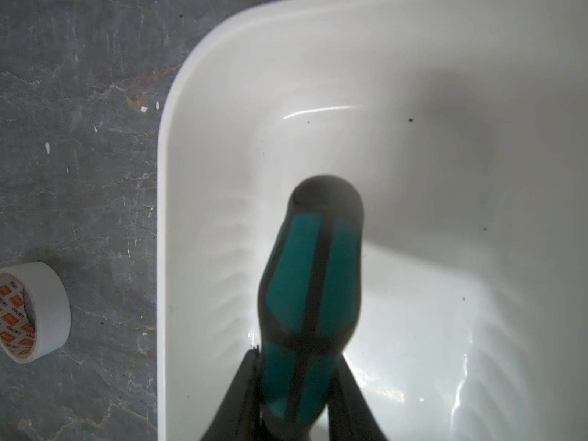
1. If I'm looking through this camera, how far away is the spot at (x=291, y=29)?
Approximately 9 cm.
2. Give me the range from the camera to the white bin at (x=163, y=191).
Approximately 11 cm.
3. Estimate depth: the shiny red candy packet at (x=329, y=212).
The camera can't see the shiny red candy packet from here.
